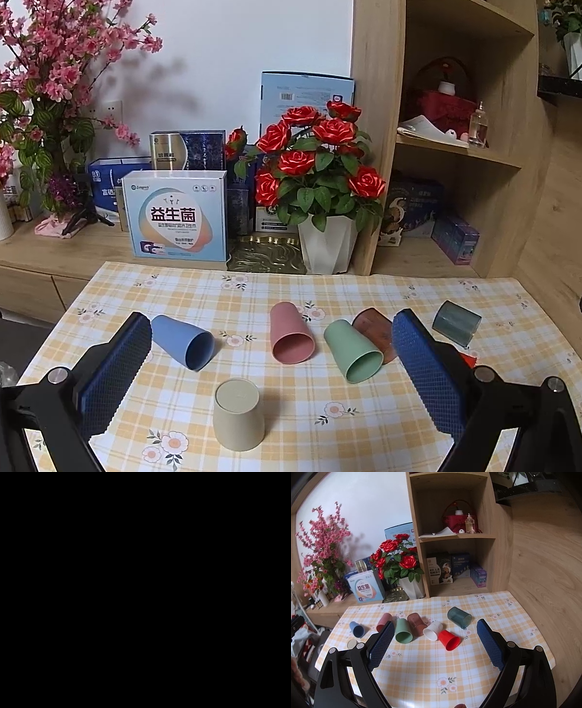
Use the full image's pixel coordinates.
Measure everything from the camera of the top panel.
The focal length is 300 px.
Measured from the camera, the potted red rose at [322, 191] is 54.7 centimeters away.
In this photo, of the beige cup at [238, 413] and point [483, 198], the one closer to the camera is the beige cup at [238, 413].
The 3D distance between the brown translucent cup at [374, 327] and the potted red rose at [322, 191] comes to 26.4 centimeters.
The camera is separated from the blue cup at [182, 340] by 41.5 centimeters.
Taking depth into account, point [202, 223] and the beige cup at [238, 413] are 53.4 centimeters apart.
